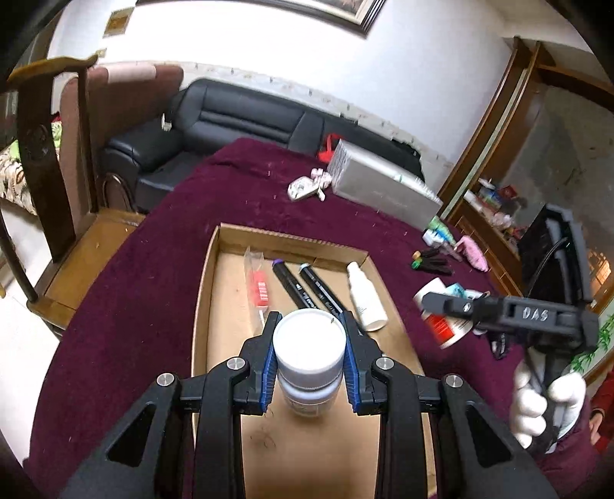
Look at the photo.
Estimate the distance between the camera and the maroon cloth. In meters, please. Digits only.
0.198
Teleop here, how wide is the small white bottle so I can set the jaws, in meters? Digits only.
0.031
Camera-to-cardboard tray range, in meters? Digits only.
0.176
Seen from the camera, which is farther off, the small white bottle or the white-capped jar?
small white bottle
